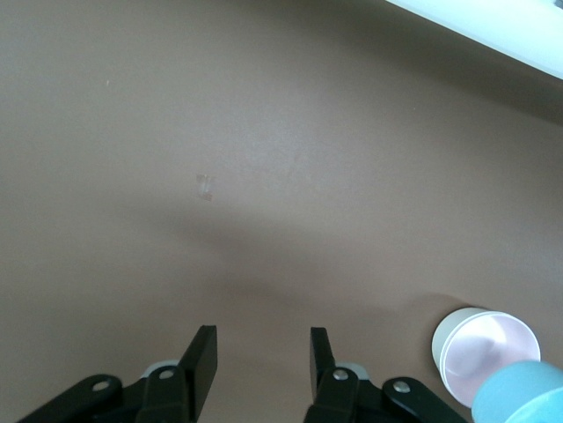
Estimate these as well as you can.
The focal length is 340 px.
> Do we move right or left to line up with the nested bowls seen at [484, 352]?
right
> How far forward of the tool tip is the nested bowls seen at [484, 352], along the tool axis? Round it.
10 in
